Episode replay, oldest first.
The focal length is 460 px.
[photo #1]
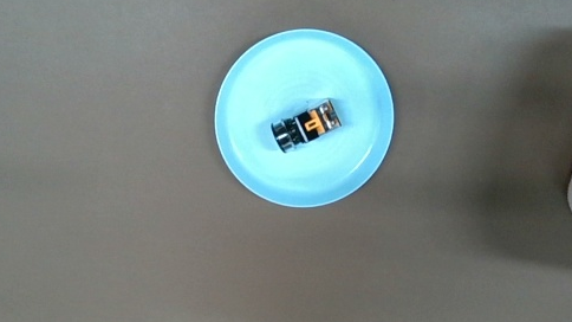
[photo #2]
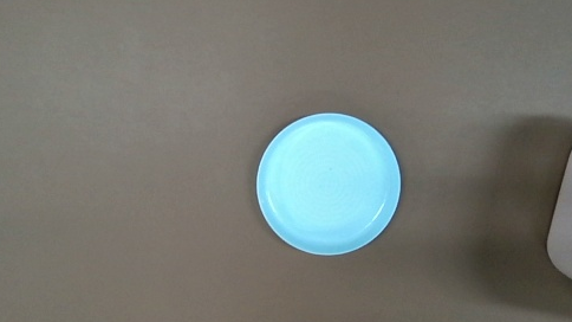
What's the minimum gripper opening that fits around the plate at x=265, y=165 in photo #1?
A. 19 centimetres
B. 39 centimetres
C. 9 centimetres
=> A.
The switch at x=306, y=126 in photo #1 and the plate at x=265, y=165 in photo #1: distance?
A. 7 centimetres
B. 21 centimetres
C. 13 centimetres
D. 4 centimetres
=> A.
